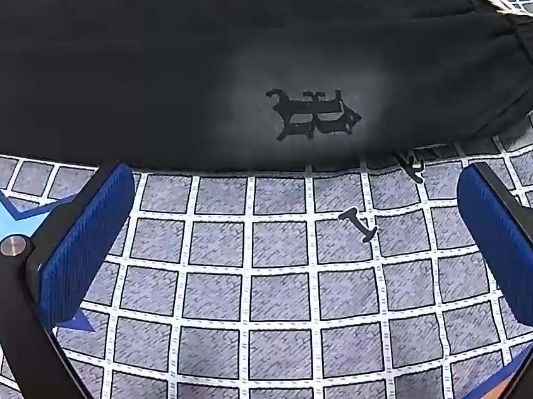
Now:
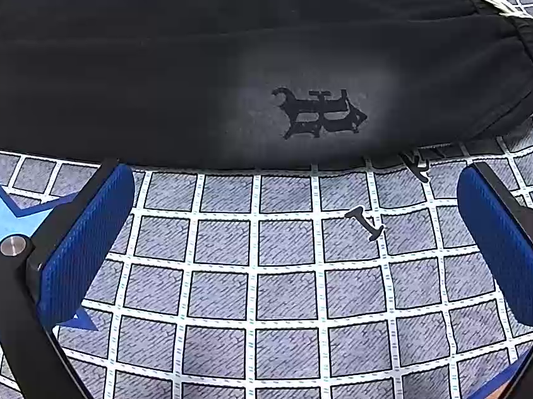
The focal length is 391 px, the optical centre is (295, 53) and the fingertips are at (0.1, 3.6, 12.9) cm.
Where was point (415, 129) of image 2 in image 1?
[410, 130]
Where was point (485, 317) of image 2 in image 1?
[479, 319]
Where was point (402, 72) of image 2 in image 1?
[397, 71]
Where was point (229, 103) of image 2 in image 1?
[223, 105]
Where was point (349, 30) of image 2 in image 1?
[343, 33]
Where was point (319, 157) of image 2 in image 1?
[313, 159]
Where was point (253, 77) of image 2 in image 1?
[248, 78]
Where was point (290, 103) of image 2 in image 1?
[283, 104]
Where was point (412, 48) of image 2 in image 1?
[407, 47]
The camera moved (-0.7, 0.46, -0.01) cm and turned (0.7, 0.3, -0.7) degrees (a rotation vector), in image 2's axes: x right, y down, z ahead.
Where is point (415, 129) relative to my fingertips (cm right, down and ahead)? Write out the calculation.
In image 1: (410, 130)
Lens distortion: small
With the camera's turn undone = (410, 130) rotated by (-0.7, -0.3, 0.7) degrees = (407, 136)
Disparity in x = 407 - 415 = -8 px, too small to triangulate
Depth ≈ 28.2 cm
Right of the camera ≈ 9.1 cm
Down from the camera ≈ 5.8 cm
Offset = (right, down, depth) - fingertips = (9.1, 5.8, 28.2) - (0.1, 3.6, 12.9) = (9.0, 2.2, 15.3) cm
If I closed now, would that point be between the fingertips? no
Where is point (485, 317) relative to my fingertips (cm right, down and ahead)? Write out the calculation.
In image 1: (479, 319)
Lens distortion: too large to triangulate
Depth ≈ 18.3 cm
Right of the camera ≈ 12.0 cm
Down from the camera ≈ 16.7 cm
Offset = (right, down, depth) - fingertips = (12.0, 16.7, 18.3) - (0.1, 3.6, 12.9) = (11.9, 13.1, 5.4) cm
If I closed now, would that point be between the fingertips? no
